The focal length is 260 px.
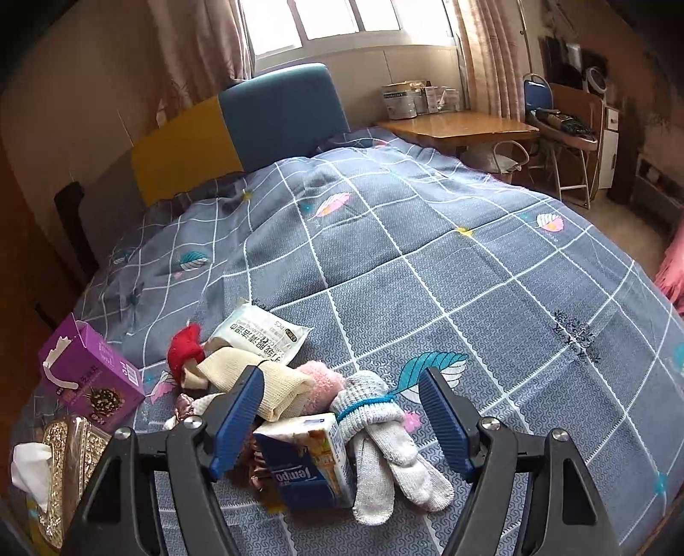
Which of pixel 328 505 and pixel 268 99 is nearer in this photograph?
pixel 328 505

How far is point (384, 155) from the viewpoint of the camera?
1.897ft

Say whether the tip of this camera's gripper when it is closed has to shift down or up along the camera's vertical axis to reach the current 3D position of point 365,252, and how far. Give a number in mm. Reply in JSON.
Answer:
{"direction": "up", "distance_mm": 99}

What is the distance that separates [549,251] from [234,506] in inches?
18.57

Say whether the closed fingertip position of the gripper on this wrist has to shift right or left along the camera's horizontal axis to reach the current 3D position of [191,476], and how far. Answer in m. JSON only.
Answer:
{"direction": "left", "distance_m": 0.041}

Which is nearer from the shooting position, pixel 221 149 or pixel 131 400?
pixel 131 400

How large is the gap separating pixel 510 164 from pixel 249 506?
1.14 metres

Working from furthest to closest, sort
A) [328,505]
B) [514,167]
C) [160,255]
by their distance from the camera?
[514,167], [160,255], [328,505]

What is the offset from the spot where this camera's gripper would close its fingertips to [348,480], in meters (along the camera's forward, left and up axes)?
(0.021, -0.005, -0.090)

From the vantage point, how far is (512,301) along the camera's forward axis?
24.4 centimetres

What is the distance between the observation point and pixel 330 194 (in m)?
0.44

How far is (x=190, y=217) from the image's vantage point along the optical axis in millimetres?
587

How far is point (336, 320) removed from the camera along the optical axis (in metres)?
0.29

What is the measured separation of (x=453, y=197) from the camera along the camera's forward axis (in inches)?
16.96

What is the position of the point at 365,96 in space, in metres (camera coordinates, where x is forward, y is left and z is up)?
(0.915, -0.116, 0.901)

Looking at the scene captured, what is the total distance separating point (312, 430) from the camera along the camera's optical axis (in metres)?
0.15

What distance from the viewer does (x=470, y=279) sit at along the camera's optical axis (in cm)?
27.7

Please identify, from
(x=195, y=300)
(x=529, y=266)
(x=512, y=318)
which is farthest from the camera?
(x=195, y=300)

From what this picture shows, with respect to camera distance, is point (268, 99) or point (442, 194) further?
point (268, 99)

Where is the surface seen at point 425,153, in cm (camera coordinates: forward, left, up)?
(67.9, -26.2, 43.9)

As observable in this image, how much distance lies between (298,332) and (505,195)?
0.44m

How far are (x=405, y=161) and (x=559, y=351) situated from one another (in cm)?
53.1

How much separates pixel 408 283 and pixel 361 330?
0.08 metres

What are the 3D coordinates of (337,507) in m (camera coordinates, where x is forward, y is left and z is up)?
(0.144, 0.001, -0.150)

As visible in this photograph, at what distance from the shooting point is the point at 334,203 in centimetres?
41.7

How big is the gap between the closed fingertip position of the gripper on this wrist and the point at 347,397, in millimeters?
69

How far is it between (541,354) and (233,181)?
863mm
